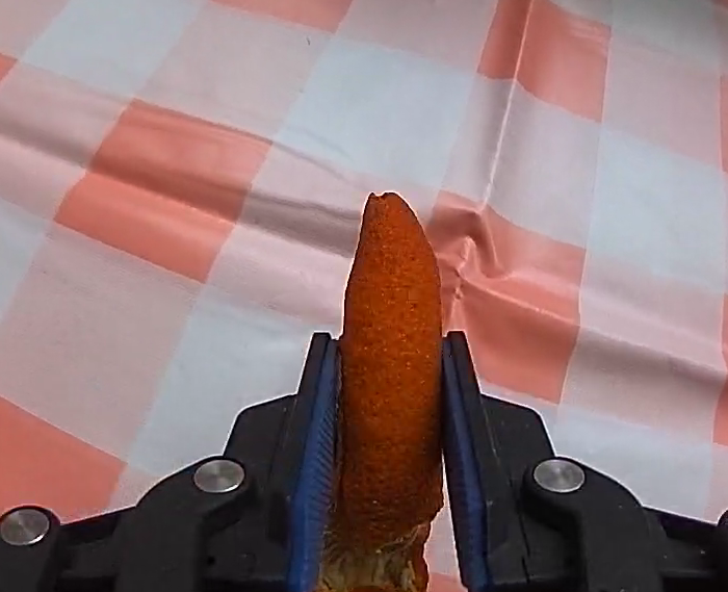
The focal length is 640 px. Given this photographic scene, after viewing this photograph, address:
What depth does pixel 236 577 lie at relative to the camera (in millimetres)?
73

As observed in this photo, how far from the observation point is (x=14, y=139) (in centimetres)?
19.8

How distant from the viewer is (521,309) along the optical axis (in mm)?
191

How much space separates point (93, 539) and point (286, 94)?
0.172 metres

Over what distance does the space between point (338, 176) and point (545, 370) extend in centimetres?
8.9

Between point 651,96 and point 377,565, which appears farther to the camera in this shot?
point 651,96

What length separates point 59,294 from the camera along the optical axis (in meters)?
0.179

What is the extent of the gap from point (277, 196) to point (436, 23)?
0.333ft

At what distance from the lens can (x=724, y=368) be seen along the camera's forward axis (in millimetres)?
190

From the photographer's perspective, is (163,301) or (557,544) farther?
(163,301)

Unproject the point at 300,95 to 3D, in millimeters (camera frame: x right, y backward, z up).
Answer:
(-23, -217, 70)

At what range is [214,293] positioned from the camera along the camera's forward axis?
7.29 inches

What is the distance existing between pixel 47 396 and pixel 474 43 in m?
0.198

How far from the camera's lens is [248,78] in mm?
217

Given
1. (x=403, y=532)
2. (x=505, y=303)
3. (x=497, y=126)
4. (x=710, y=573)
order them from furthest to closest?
(x=497, y=126)
(x=505, y=303)
(x=403, y=532)
(x=710, y=573)

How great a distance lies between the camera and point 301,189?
20.1 cm

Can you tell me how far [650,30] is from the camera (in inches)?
9.83

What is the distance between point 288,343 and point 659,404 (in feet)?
0.378

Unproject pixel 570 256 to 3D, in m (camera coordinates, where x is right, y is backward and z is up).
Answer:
(0.067, -0.201, 0.012)

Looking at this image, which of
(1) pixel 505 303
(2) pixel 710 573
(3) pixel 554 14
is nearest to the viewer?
(2) pixel 710 573

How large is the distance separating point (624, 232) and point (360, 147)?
0.096m

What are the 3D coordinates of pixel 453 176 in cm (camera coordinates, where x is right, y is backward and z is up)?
(3.0, -20.7, 3.9)

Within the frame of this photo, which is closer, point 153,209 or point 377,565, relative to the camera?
point 377,565
